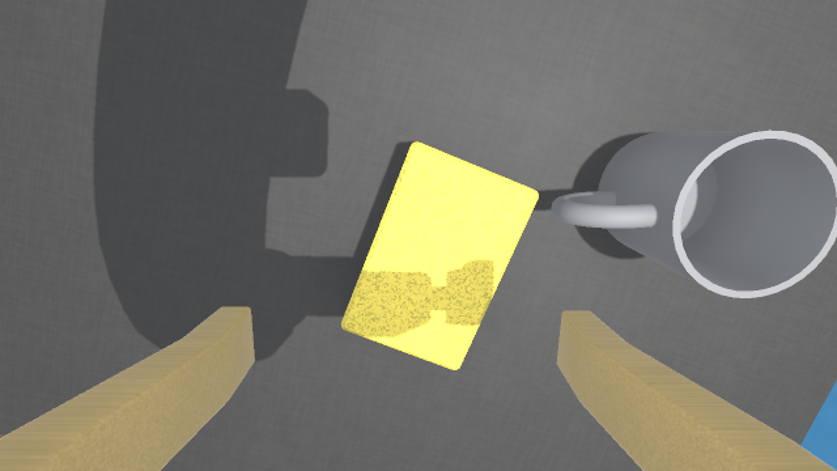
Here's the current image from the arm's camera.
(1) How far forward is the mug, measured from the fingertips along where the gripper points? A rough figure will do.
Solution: 94 millimeters
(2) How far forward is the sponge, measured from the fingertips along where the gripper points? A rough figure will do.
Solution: 78 millimeters
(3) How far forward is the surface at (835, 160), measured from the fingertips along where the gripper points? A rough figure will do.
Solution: 110 millimeters
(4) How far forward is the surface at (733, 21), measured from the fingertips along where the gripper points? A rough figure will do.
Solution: 113 millimeters
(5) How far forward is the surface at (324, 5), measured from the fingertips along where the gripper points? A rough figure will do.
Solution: 116 millimeters
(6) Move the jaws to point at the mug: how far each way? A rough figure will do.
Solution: right by 167 millimeters; up by 23 millimeters
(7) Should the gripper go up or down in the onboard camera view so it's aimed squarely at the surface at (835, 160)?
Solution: up
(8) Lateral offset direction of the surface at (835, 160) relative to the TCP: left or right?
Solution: right
